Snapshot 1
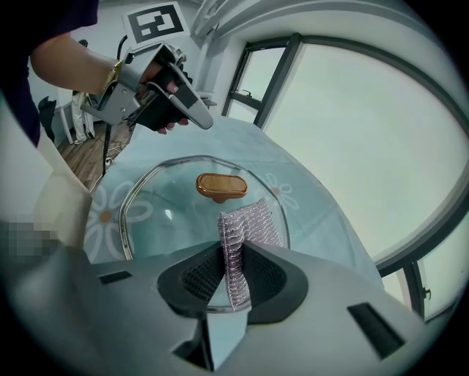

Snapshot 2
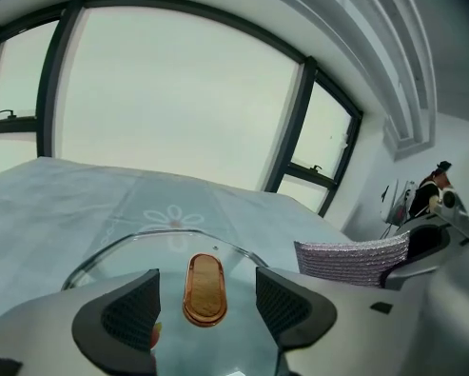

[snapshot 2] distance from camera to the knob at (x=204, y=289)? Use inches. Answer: 4.0 inches
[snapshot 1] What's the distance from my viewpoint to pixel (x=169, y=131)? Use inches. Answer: 13.6 inches
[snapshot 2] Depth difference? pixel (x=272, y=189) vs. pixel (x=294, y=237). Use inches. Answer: 29.2 inches
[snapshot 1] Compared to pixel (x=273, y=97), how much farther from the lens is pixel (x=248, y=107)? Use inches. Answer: 14.2 inches
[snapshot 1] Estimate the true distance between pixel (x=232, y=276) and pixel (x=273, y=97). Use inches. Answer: 54.1 inches
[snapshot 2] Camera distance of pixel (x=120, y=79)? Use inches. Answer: 23.2 inches
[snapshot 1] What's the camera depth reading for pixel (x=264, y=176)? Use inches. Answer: 13.1 inches
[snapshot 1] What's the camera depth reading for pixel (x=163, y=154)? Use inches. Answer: 10.2 inches
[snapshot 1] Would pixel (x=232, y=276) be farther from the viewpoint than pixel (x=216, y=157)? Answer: no
